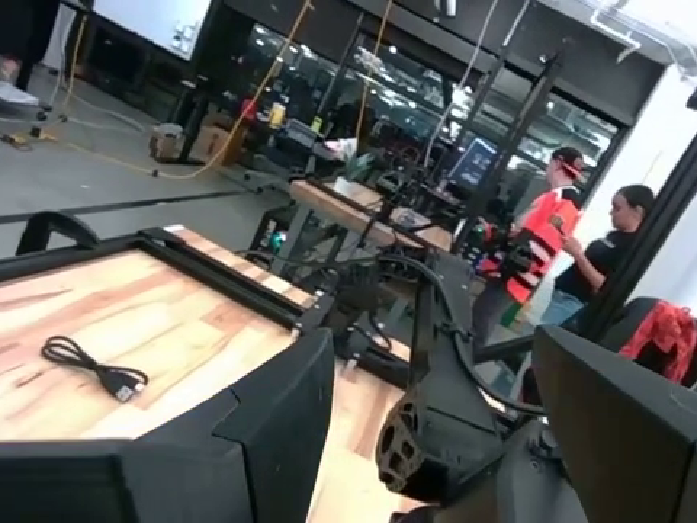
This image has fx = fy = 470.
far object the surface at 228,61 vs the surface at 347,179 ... The surface at 228,61.
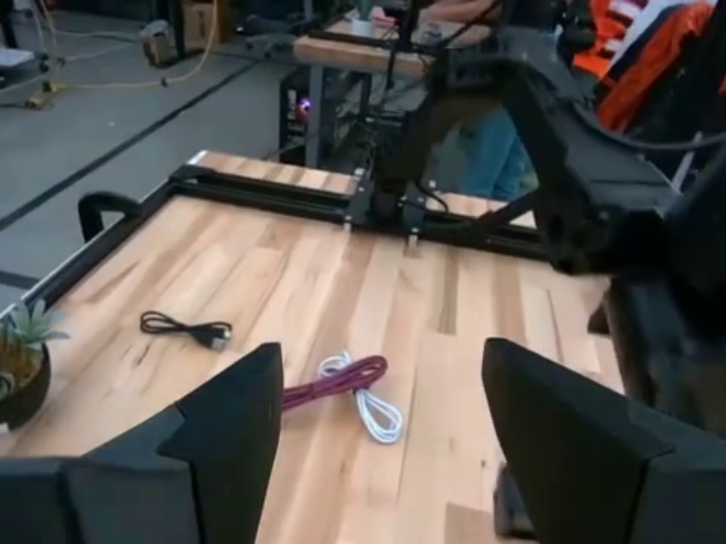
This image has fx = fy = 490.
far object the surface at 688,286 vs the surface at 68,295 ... The surface at 68,295.
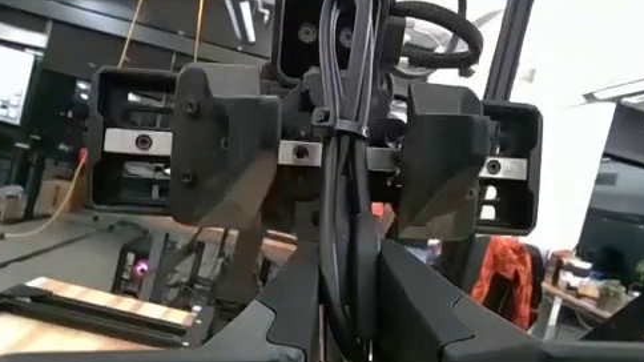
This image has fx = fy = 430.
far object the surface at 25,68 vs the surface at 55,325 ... The surface at 25,68.
